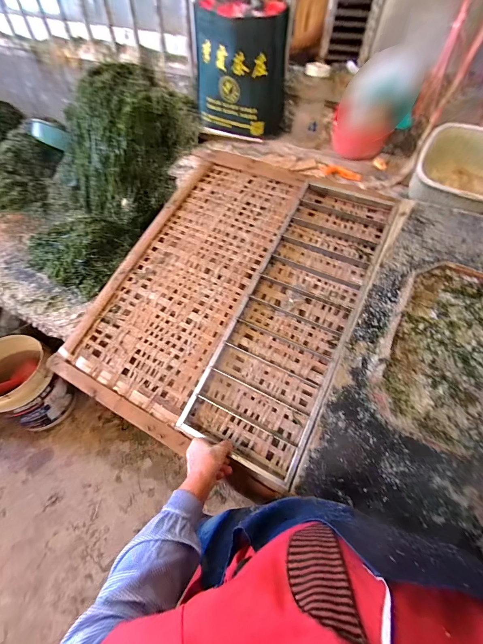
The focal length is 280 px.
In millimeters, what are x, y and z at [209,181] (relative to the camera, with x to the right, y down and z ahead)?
(-99, -438, 861)

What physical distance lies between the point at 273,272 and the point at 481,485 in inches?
22.78

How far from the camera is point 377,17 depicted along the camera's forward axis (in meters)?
0.752

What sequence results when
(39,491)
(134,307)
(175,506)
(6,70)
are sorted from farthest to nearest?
(6,70) > (39,491) > (134,307) > (175,506)

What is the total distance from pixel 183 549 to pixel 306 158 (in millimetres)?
1067

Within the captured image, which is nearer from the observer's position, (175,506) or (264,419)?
(175,506)

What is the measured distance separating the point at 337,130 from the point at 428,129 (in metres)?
0.268

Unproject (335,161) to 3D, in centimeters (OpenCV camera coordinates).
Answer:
(31.2, -53.3, 91.9)

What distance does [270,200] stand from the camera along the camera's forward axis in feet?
2.642

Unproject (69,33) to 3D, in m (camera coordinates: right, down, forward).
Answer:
(-0.753, -1.259, 1.206)

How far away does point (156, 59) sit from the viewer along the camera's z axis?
110.3 centimetres

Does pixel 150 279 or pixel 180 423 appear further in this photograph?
pixel 150 279

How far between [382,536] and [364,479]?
0.951 ft

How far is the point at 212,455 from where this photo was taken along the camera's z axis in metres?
0.474

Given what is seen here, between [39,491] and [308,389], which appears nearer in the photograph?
[308,389]

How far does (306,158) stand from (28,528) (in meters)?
1.742

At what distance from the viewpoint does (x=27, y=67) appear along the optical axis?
142.8cm

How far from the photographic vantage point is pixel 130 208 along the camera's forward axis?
3.394 feet

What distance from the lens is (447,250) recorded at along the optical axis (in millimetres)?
646

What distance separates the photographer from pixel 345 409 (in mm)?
539

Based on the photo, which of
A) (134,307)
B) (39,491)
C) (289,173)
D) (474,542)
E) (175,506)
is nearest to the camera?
(175,506)

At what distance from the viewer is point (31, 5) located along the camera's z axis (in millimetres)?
1196

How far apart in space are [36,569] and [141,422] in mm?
976
